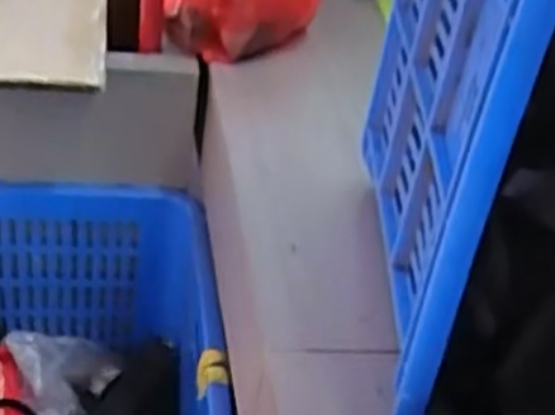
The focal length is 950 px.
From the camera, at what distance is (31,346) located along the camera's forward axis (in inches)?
39.46

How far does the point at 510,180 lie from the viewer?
0.477 m

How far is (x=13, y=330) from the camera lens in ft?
3.277

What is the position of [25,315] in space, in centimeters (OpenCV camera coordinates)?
(-27.8, 11.9, 102.6)

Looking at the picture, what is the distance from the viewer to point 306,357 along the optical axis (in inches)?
24.11

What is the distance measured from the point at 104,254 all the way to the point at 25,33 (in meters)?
0.239

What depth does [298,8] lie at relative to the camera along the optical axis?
2.985ft

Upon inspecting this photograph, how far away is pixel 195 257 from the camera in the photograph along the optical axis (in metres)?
0.964

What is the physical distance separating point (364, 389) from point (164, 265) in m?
0.428

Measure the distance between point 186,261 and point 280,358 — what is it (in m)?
0.377

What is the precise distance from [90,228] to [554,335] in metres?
0.583

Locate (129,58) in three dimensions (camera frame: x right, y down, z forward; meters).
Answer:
(-0.145, -0.145, 0.935)

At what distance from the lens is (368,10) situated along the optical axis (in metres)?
1.104

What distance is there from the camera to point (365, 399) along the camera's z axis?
0.594m

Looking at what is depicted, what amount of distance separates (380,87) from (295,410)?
0.273 meters

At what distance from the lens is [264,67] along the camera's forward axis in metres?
0.912

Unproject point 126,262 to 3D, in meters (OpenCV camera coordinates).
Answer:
(-0.160, 0.058, 0.990)
